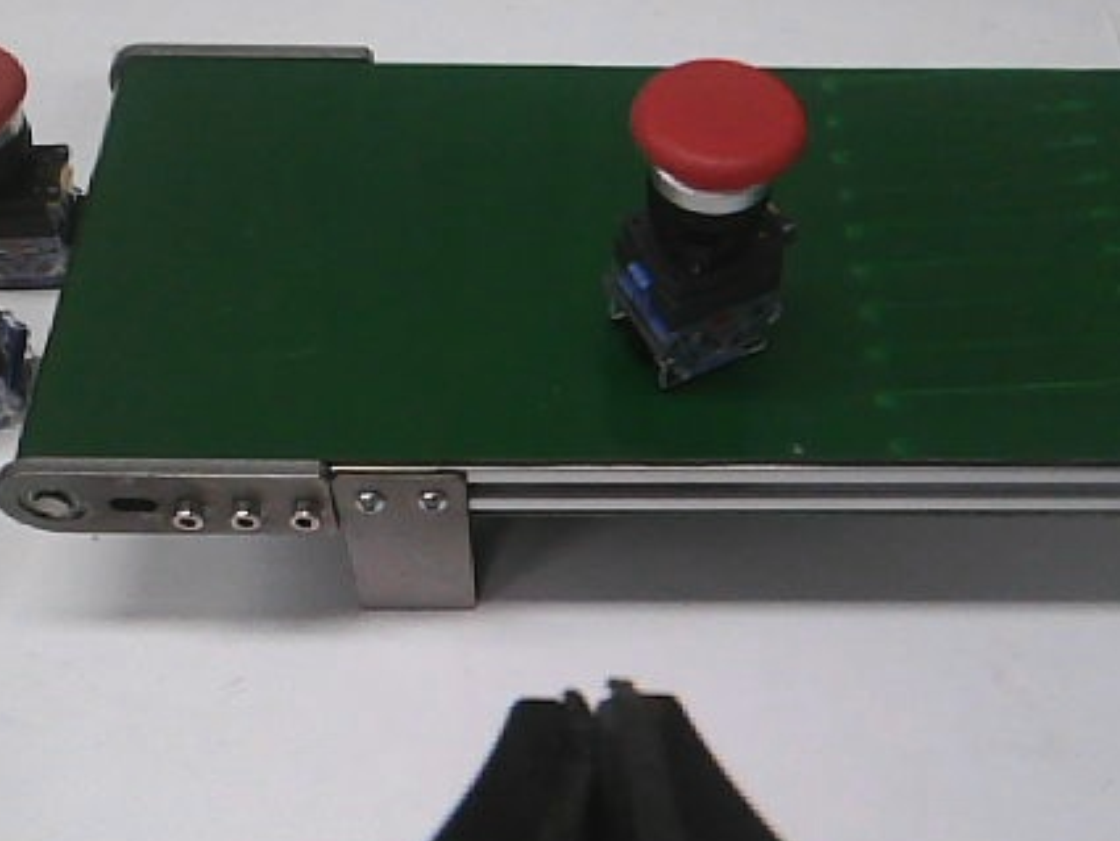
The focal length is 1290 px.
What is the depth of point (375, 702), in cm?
35.9
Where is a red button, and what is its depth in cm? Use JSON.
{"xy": [715, 122], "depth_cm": 28.3}
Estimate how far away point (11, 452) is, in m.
0.400
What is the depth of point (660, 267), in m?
0.308
